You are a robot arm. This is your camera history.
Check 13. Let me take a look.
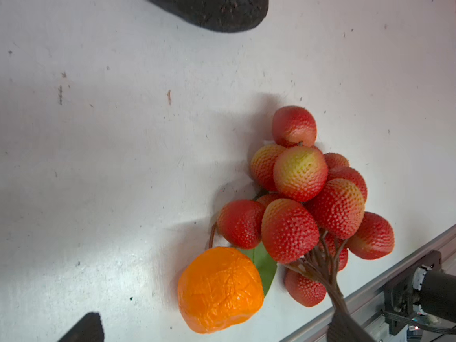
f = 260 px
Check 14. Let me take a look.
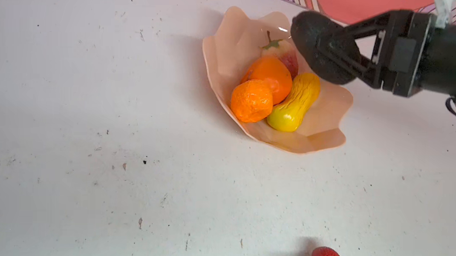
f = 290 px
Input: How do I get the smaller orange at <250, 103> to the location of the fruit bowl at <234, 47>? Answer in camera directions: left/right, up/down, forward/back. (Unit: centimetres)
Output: left: 2.0 centimeters, then up: 9.1 centimeters, then forward: 8.8 centimeters
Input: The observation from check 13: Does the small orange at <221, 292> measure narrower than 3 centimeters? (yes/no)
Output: no
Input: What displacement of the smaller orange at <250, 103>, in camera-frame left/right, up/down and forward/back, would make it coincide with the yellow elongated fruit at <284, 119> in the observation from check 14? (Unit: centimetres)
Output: right: 5.3 centimeters, then down: 1.9 centimeters, then forward: 4.3 centimeters
